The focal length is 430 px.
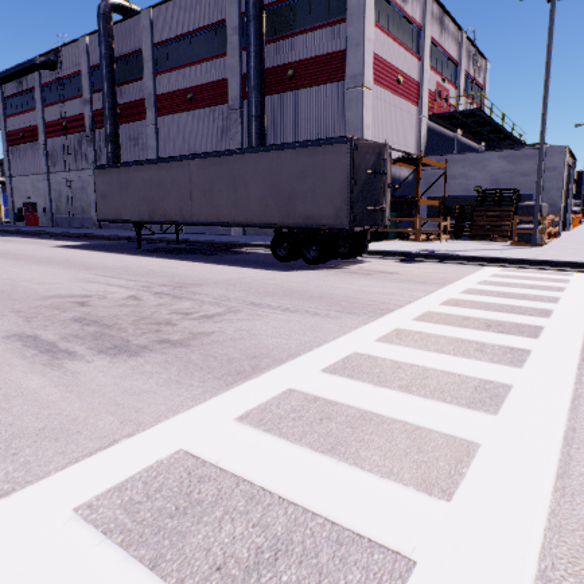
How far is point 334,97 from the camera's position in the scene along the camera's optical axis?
21447mm

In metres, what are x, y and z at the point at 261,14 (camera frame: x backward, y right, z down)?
(-21.53, -1.54, -14.30)

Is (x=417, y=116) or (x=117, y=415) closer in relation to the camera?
(x=117, y=415)

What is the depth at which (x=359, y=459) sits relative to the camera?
3218 mm

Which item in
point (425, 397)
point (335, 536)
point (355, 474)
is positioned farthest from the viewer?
point (425, 397)

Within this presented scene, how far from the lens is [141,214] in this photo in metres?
19.9

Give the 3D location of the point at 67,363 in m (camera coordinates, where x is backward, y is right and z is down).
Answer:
(-5.25, -2.68, 0.85)

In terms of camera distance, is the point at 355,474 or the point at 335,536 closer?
the point at 335,536

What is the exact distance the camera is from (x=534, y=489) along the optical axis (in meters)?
2.86

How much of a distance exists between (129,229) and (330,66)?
65.7ft

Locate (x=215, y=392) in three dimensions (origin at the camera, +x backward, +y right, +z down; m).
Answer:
(-4.41, -0.76, 1.00)

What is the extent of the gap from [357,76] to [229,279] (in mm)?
14292

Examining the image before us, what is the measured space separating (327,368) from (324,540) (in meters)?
2.64

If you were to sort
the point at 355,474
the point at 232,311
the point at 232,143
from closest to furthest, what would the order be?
1. the point at 355,474
2. the point at 232,311
3. the point at 232,143

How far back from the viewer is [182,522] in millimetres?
2608

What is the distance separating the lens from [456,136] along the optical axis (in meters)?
32.9

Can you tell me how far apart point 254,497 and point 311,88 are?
22.8 meters

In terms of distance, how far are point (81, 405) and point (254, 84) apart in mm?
21508

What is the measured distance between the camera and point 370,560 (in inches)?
91.1

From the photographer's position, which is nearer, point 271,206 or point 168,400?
point 168,400

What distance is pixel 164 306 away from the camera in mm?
8301

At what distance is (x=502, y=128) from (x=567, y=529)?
1411 inches

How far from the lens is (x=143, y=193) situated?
19599 mm
